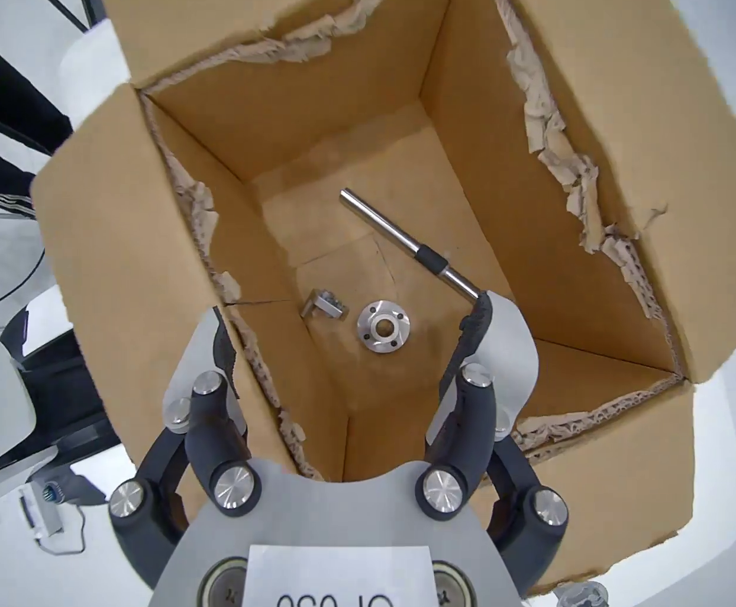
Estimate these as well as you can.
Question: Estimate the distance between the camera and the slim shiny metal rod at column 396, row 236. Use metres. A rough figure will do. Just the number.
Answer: 0.31

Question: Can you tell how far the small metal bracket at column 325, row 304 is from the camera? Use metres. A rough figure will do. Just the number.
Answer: 0.29

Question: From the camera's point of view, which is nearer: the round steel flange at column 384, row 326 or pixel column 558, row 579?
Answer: pixel column 558, row 579

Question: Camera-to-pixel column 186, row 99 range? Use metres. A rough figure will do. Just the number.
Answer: 0.17

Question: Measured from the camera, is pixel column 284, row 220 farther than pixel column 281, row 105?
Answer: yes

